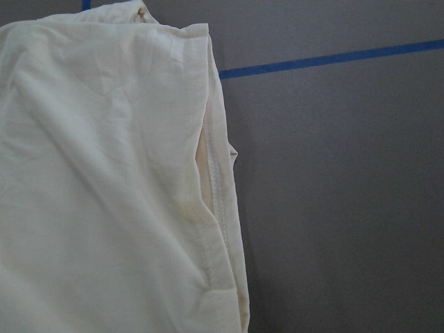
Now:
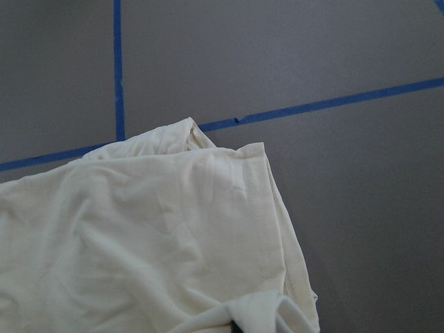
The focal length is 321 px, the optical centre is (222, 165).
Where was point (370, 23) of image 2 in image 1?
out of view
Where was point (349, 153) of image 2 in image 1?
[330, 116]
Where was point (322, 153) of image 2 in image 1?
[301, 115]
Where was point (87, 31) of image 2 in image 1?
out of view
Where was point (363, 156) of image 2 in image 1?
[345, 120]
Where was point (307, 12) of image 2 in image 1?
out of view
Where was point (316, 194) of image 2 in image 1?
[289, 158]
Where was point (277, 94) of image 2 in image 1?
[257, 49]
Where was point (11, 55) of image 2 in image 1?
out of view
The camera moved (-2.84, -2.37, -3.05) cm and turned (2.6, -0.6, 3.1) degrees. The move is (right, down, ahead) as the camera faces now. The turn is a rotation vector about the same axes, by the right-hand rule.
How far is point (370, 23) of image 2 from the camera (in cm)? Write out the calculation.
Match in image 1: out of view, so can't triangulate
Depth ≈ 38.2 cm
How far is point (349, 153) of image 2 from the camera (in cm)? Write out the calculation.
Match in image 1: (330, 116)
Lens distortion: small
Corrected for the turn = (330, 116) rotated by (-2.6, 0.6, -3.1) degrees = (331, 125)
Parallax in y = 125 − 153 = -28 px
Pixels from centre = 125 − 165 = -40 px
Depth = (focal length × move down − pixels from centre × move ahead) / parallax = (321 × (-2.37) − (-40) × (-3.05)) / (-28) = (-760.77 − 122) / (-28) = -882.77 / (-28) = 31.5 cm
